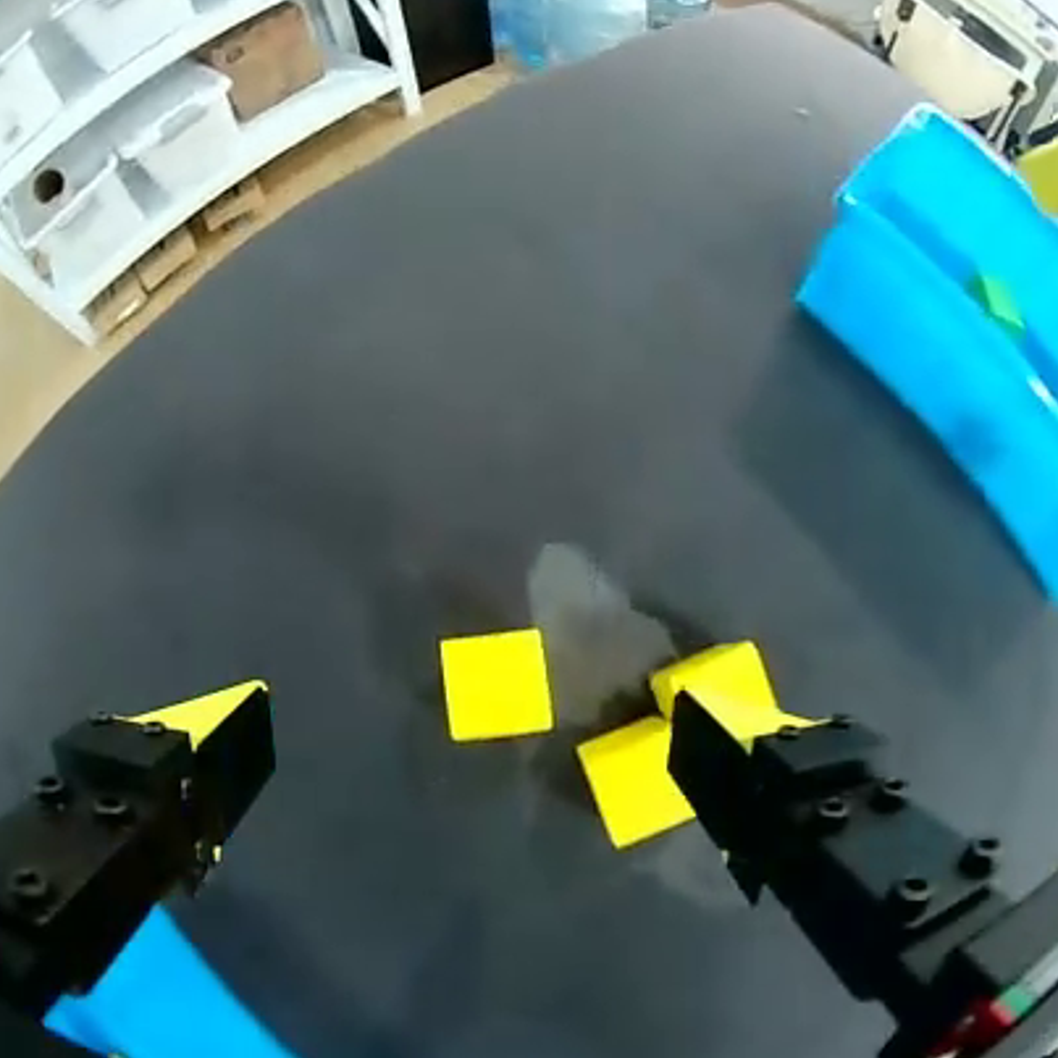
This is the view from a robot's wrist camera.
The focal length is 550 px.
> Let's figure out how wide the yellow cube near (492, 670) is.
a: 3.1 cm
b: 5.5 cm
a
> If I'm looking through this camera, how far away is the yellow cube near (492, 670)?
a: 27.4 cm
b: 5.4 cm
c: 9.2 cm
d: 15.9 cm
d
